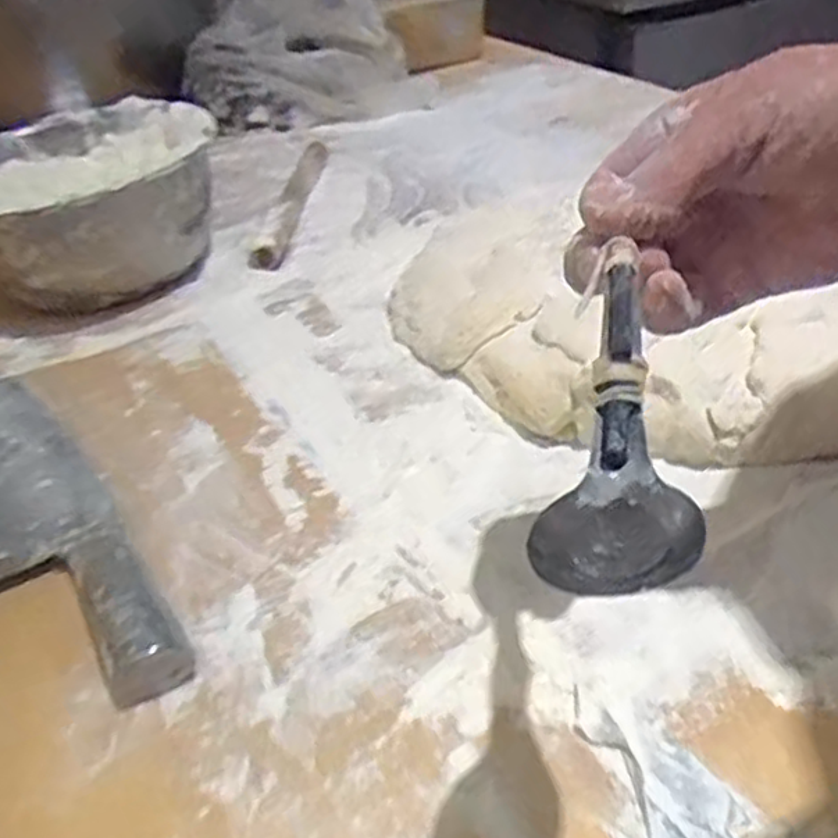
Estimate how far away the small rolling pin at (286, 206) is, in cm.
73.0
